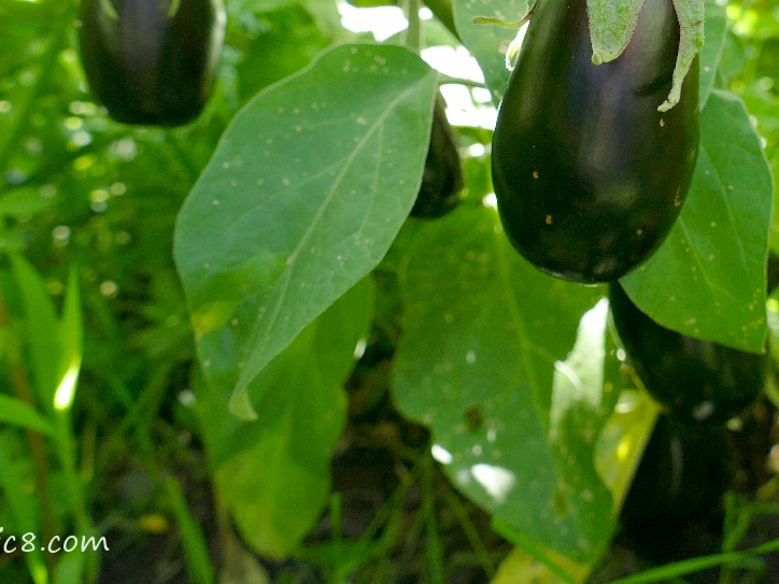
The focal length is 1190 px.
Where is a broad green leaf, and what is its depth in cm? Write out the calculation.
Location: (302, 202)
Edge pixels: (206, 372), (395, 46)
Size in the image = sqrt((395 - 206)**2 + (372 - 46)**2) = 377 px
True size ~ 11.3 cm
Distance from the camera = focal length * true size / size in the image = 1190 * 11.3 / 377 = 35.7 cm
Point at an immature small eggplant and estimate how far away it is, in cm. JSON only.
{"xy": [593, 139], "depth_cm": 30.0}
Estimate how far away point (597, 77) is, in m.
0.299
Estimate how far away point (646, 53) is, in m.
0.302
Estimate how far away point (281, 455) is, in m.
0.489
